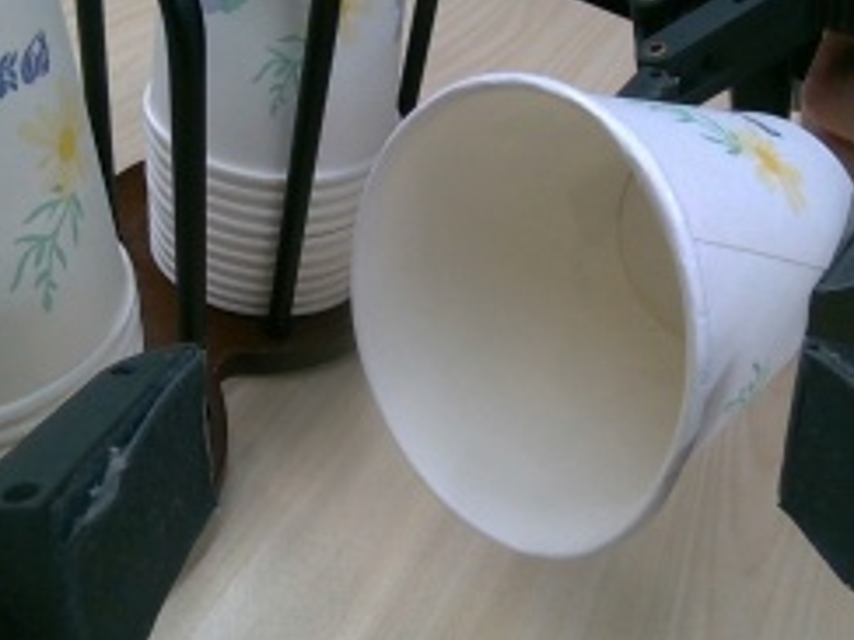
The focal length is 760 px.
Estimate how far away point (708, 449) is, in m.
0.25
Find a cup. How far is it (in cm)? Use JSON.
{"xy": [600, 236], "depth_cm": 16.3}
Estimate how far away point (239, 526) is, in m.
0.19
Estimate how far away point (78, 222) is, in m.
0.13
